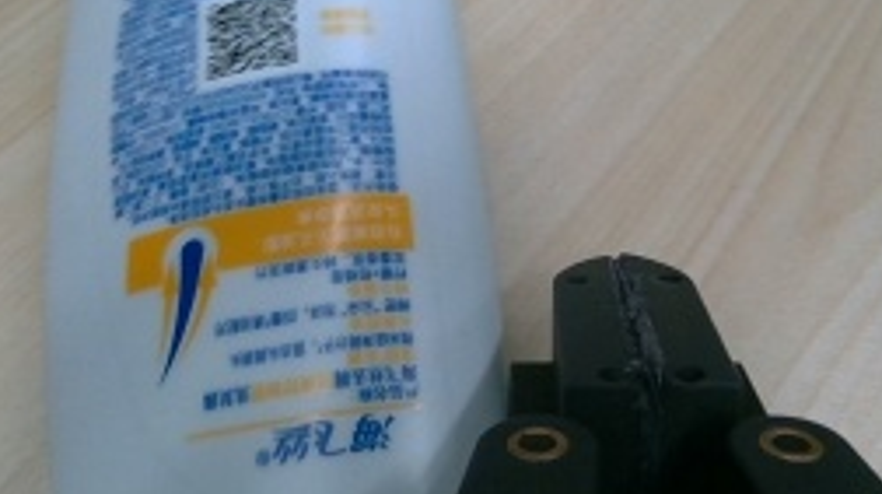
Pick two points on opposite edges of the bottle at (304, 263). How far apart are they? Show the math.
Physical size ≈ 5.8 cm
Endpoints: (49, 270), (487, 258)
Apparent size = √((487 - 49)² + (270 - 258)²) = 438 px
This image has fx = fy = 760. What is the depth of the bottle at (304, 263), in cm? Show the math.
Depth = focal length × physical size / apparent size = 760 × 5.8 / 438 = 10.1 cm
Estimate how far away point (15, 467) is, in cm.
11.2
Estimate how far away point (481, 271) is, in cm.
9.6
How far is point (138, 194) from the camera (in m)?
0.098
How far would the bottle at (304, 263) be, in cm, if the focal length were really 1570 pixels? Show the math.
Depth = focal length × physical size / apparent size = 1570 × 5.8 / 438 = 20.8 cm
